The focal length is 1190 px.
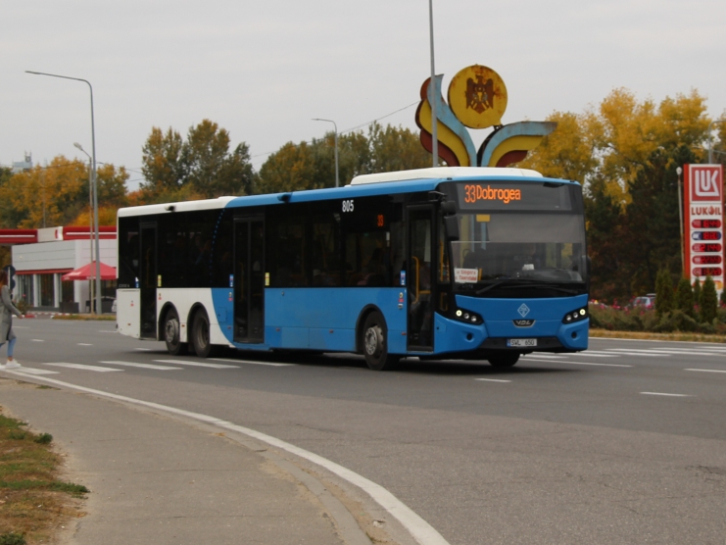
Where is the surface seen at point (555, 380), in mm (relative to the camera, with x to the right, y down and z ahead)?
(2851, 1607, 17700)

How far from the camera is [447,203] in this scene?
18389mm

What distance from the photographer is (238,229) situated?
77.7ft

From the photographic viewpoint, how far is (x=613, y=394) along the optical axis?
15379 millimetres

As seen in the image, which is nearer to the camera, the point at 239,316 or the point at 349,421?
the point at 349,421

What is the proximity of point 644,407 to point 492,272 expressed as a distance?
524 cm

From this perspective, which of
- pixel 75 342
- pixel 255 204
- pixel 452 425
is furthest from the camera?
pixel 75 342

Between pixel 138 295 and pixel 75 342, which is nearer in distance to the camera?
pixel 138 295

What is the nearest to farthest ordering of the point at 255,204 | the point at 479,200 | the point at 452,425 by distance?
the point at 452,425 < the point at 479,200 < the point at 255,204

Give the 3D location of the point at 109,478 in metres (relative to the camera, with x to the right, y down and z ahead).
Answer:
(-1.90, 1.55, 8.95)

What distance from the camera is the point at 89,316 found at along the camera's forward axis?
2525 inches

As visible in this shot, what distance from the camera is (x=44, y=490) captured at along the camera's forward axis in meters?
8.11

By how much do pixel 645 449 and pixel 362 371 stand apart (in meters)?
10.4

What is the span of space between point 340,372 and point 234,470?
10.8m

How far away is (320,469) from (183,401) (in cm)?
642

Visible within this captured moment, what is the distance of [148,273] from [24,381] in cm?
802

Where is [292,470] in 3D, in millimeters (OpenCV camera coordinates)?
(-548, 1541, 9258)

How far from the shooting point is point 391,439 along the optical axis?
37.9 ft

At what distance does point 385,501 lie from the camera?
821 centimetres

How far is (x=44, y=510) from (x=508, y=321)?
12115 mm

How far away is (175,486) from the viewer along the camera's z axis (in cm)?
852

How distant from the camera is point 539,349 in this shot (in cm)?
1898

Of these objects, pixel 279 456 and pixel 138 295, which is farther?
pixel 138 295
